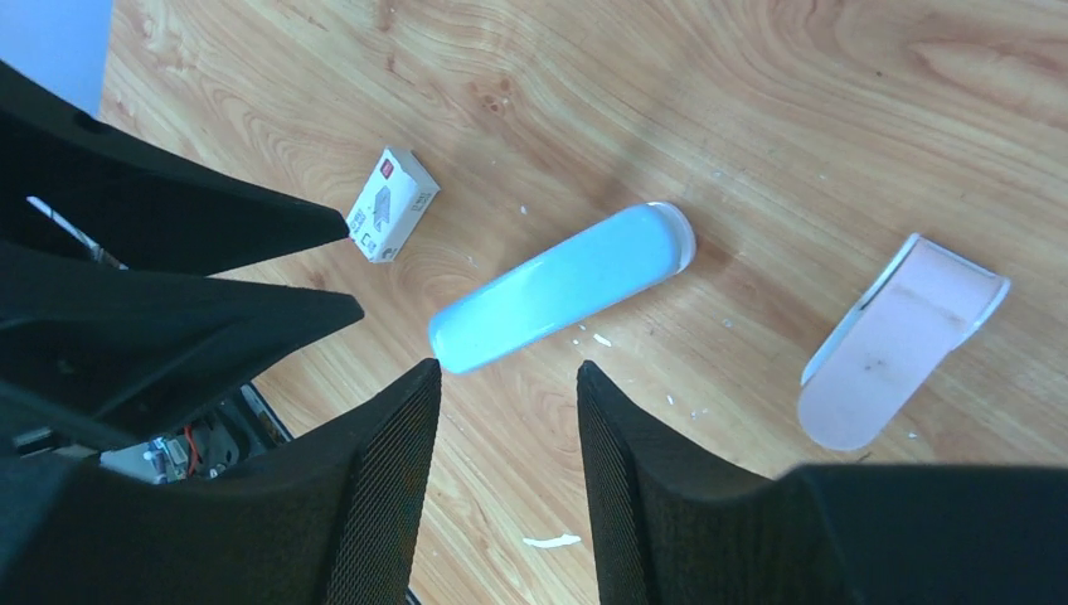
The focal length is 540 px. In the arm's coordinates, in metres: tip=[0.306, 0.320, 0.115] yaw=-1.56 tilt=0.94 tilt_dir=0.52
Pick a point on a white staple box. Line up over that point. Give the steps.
White staple box: pixel (392, 203)
Going straight down, the gripper lands at: (639, 330)
Offset right in the picture ~ -0.127 m
Offset up in the picture ~ 0.056 m
Picture right, in the arm's axes = (cos(yaw), sin(yaw)) = (cos(-1.56), sin(-1.56)) = (0.011, -1.000)
Picture up, in the arm's axes = (-sin(yaw), cos(yaw)) = (1.000, 0.011)
Move = offset right * picture right + offset up * picture up = -0.127 * (0.011, -1.000) + 0.056 * (1.000, 0.011) = (0.055, 0.128) m
New position = tip + move = (0.306, 0.320) + (0.055, 0.128) = (0.361, 0.448) m
Distance to move = sqrt(0.055**2 + 0.128**2) = 0.139 m
Lined up before the move (within 0.02 m)? 0.139 >= 0.02, so no
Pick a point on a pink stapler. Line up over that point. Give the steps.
Pink stapler: pixel (901, 340)
Going straight down, the gripper lands at: (639, 330)
Offset right in the picture ~ 0.090 m
Offset up in the picture ~ 0.008 m
Picture right, in the arm's axes = (cos(yaw), sin(yaw)) = (cos(-1.56), sin(-1.56)) = (0.011, -1.000)
Picture up, in the arm's axes = (-sin(yaw), cos(yaw)) = (1.000, 0.011)
Move = offset right * picture right + offset up * picture up = 0.090 * (0.011, -1.000) + 0.008 * (1.000, 0.011) = (0.009, -0.090) m
New position = tip + move = (0.306, 0.320) + (0.009, -0.090) = (0.315, 0.230) m
Distance to move = sqrt(0.009**2 + (-0.090)**2) = 0.090 m
Lined up before the move (within 0.02 m)? 0.090 >= 0.02, so no
